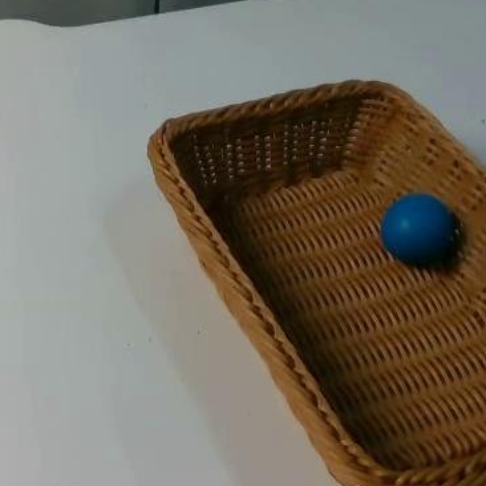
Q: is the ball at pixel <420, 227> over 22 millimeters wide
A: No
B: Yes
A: B
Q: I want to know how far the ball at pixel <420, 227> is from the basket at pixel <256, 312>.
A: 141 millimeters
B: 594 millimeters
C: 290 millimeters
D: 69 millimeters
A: A
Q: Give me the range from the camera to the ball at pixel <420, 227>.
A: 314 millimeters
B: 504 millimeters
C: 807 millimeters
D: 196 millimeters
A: B
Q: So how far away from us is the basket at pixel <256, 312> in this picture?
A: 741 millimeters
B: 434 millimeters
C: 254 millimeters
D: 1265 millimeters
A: B
